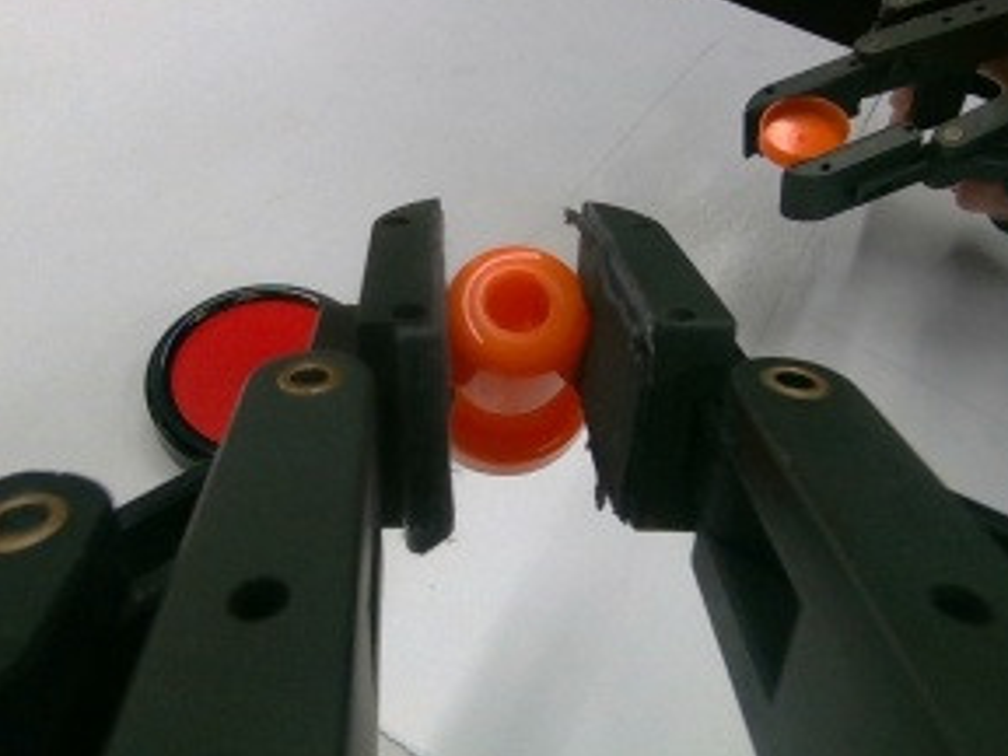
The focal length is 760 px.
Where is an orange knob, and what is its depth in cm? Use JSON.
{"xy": [516, 309], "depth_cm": 10.4}
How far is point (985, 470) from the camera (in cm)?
25.7
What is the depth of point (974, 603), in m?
0.05
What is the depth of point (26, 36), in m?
0.33
